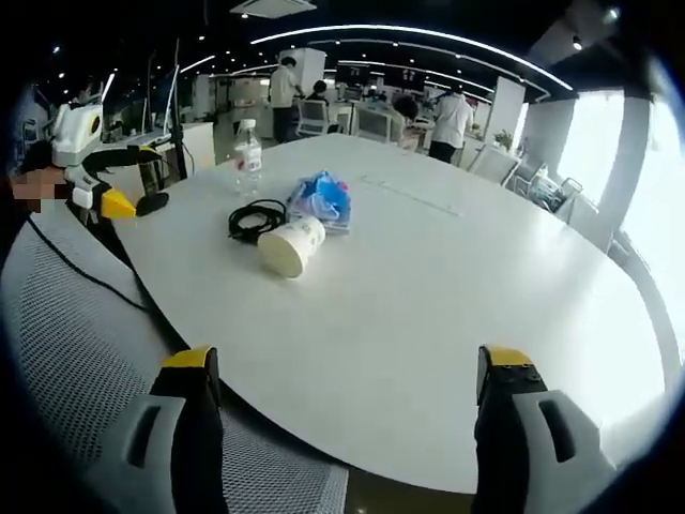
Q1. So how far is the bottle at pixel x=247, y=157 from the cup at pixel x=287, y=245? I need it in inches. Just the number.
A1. 11.0

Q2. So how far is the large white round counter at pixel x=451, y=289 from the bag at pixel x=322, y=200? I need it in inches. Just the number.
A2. 10.4

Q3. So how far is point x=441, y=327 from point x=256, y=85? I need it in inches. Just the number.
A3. 246.0

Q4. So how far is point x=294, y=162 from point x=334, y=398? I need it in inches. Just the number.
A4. 26.7

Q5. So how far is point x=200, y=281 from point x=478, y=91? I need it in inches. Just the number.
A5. 249.1

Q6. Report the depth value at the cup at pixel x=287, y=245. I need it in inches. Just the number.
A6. 10.9

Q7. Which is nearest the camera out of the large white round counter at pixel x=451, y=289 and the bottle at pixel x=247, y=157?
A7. large white round counter

